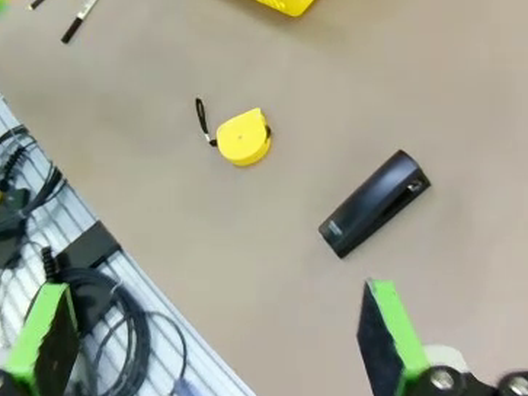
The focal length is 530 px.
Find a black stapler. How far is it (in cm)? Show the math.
Pixel: (399, 181)
Edge pixels: (327, 243), (417, 165)
Apparent span = √((417 - 327)² + (243 - 165)²) = 119 px
Actual span ≈ 11.2 cm
Distance = focal length · actual span / apparent span = 530 · 11.2 / 119 = 49.9 cm
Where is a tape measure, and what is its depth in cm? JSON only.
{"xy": [243, 139], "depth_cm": 59.3}
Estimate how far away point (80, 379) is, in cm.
68.0
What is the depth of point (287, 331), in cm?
49.0
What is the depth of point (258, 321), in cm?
50.8
